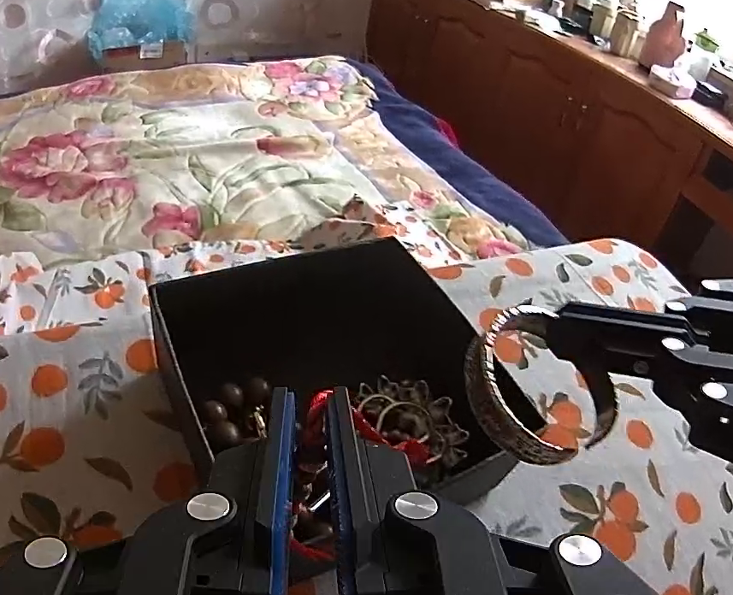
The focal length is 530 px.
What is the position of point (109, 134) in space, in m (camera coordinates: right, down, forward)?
(-0.521, -0.333, 0.949)

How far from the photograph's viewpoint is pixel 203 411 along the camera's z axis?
0.22 metres

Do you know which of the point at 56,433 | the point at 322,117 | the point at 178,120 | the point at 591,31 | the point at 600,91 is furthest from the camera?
the point at 591,31

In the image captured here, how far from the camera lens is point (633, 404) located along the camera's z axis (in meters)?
0.30

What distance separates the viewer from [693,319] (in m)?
0.18

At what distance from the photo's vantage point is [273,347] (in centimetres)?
26.0

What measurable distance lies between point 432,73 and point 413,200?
43.75 inches

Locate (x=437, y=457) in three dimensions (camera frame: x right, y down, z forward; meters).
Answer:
(0.033, 0.073, 0.233)

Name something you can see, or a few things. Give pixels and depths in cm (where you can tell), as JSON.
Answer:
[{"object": "engraved silver open bangle", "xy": [517, 427]}, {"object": "black open box", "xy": [312, 303], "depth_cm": 25.9}, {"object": "red cord bracelet", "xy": [316, 406]}, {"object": "floral quilt", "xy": [141, 171], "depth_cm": 86.1}]

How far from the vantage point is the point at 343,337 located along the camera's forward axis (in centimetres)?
27.6

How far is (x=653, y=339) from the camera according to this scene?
0.531 ft

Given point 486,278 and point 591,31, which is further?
point 591,31

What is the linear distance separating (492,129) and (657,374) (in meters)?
1.65

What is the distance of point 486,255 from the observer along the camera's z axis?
869 mm

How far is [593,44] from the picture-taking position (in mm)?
1439

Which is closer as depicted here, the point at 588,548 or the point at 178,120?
the point at 588,548

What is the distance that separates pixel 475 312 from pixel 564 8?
170.5 centimetres

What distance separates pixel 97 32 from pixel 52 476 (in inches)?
72.48
